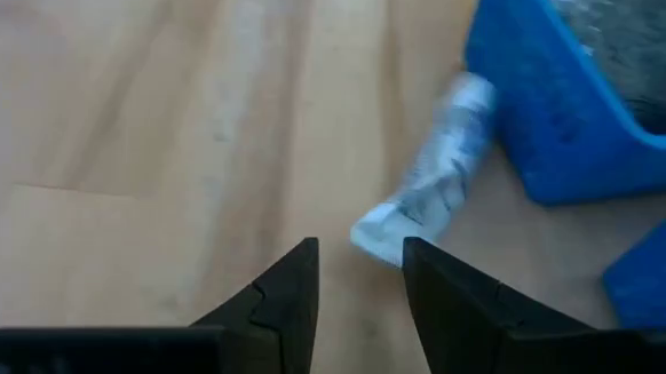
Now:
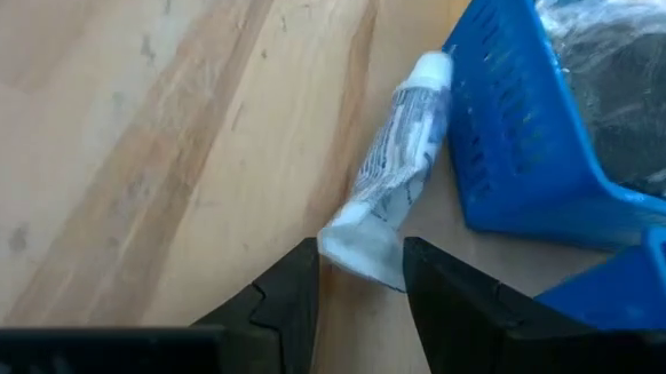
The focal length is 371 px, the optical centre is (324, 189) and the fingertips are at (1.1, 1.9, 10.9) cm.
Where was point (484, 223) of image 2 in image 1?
[549, 196]
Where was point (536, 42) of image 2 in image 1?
[549, 27]
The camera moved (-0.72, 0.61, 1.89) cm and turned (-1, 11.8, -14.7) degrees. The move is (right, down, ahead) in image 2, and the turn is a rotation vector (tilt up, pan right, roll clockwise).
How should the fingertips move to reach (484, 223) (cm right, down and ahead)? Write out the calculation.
Same point in image 1: (549, 196)
Lens distortion: small
With the camera's turn undone = (549, 196) rotated by (1, -11.8, 14.7) degrees = (448, 232)
Parallax in x = 448 - 484 = -36 px
Pixels from centre = 448 - 324 = 124 px
Depth = (focal length * move right - pixels from centre * move ahead) / parallax = (371 * (-0.72) - 124 * 1.89) / (-36) = (-267.12 - 234.36) / (-36) = -501.48 / (-36) = 13.9 cm
Right of the camera = (x - centre x) * depth / focal length = (484 - 324) * 13.9 / 371 = 6.0 cm
Down from the camera = (y - centre y) * depth / focal length = (223 - 189) * 13.9 / 371 = 1.3 cm
From the fingertips = (right, down, depth) - fingertips = (6.0, 1.3, 13.9) - (1.1, 1.9, 10.9) = (4.9, -0.6, 3.0) cm
Between the fingers? no
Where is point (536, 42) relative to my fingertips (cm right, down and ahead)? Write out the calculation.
Same point in image 1: (549, 27)
Lens distortion: small
With the camera's turn undone = (549, 27) rotated by (1, -11.8, 14.7) degrees = (486, 84)
Parallax in x = 486 - 536 = -50 px
Pixels from centre = 486 - 324 = 162 px
Depth = (focal length * move right - pixels from centre * move ahead) / parallax = (371 * (-0.72) - 162 * 1.89) / (-50) = (-267.12 - 306.18) / (-50) = -573.3 / (-50) = 11.5 cm
Right of the camera = (x - centre x) * depth / focal length = (536 - 324) * 11.5 / 371 = 6.6 cm
Down from the camera = (y - centre y) * depth / focal length = (42 - 189) * 11.5 / 371 = -4.6 cm
From the fingertips = (right, down, depth) - fingertips = (6.6, -4.6, 11.5) - (1.1, 1.9, 10.9) = (5.5, -6.5, 0.6) cm
Between the fingers? no
